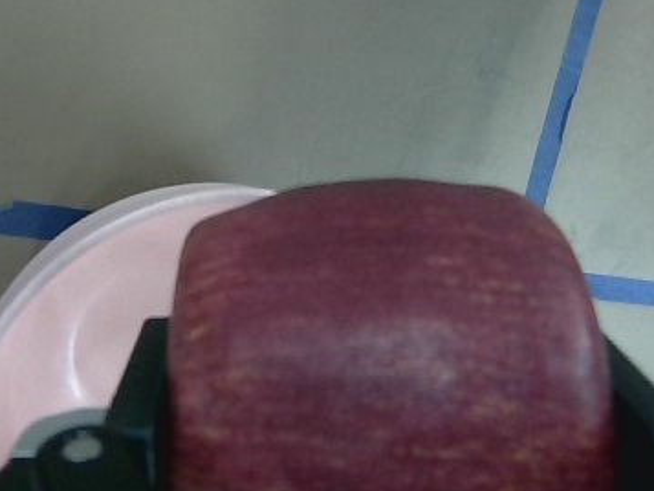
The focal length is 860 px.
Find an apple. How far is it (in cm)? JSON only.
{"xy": [391, 389], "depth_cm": 11.7}
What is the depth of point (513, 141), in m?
0.295
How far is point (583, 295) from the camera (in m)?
0.130
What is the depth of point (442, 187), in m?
0.147
